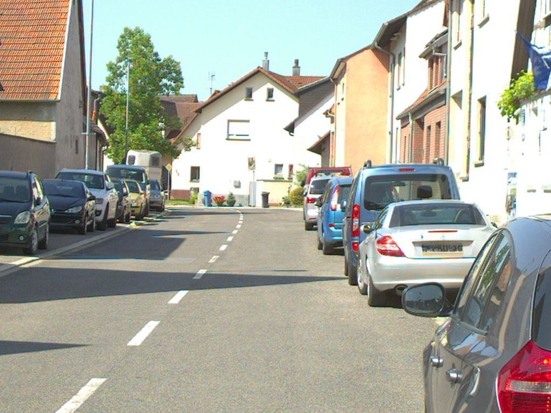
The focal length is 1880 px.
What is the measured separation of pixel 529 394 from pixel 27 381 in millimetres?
9043

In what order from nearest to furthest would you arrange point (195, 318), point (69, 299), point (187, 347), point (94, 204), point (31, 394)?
point (31, 394)
point (187, 347)
point (195, 318)
point (69, 299)
point (94, 204)

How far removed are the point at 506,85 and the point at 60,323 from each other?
19046mm

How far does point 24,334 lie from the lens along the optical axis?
1877 centimetres

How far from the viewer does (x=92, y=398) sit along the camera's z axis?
1330 cm

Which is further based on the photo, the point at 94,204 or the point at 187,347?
the point at 94,204

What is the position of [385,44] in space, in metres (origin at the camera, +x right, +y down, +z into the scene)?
(4.50, -6.58, 77.02)

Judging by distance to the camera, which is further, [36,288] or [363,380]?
[36,288]

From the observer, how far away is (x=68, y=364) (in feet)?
51.8

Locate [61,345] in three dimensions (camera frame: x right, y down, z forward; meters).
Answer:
(-2.00, 1.30, 17.57)

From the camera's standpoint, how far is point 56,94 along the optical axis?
7532 cm

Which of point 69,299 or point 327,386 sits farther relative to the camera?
point 69,299

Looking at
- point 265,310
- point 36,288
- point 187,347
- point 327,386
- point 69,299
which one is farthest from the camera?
point 36,288

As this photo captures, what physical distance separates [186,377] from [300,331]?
4575 mm

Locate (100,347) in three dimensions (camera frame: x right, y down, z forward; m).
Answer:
(-1.63, 1.31, 17.56)

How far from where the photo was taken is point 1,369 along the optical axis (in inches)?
602

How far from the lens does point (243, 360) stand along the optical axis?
16.4m

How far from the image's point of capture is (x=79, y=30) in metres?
77.4

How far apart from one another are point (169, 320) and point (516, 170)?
1812 centimetres

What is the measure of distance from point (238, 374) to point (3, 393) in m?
2.34

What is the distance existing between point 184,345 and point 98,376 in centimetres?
305

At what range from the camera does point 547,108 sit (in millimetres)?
32162

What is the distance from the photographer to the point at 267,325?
2014cm
